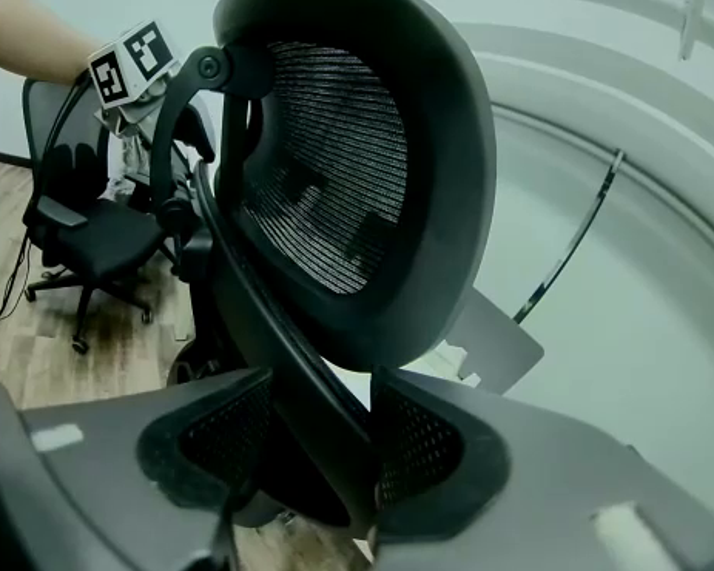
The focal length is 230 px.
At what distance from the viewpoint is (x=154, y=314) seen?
3.159 feet

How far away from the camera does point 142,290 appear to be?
995 millimetres

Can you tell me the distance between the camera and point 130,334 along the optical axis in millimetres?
801

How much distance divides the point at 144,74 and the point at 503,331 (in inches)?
35.08

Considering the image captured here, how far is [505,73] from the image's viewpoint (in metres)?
0.667

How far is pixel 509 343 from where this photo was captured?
0.625m

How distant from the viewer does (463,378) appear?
692 mm

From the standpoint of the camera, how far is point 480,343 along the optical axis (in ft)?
2.197

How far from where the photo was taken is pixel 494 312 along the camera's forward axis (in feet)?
2.156

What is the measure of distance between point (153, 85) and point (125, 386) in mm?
1087

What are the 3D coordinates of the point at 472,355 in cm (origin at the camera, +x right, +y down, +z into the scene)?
(35.1, 21.5, 68.0)

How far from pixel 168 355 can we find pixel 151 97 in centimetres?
111.7

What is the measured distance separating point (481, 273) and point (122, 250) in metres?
1.482

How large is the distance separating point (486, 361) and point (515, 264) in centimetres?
45.2

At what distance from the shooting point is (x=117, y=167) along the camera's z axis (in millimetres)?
749

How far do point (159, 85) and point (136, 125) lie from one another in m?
0.055

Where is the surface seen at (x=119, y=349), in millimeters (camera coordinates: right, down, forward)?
(-1036, 322, 719)

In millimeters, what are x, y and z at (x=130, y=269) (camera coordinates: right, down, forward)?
(-866, -41, 651)
